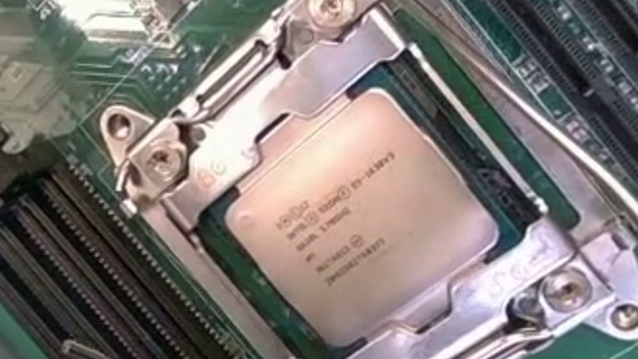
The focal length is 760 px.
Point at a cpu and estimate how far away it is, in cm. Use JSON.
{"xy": [359, 215], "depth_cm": 14.9}
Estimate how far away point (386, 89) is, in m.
0.14
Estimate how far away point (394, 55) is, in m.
0.14
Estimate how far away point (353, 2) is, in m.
0.14
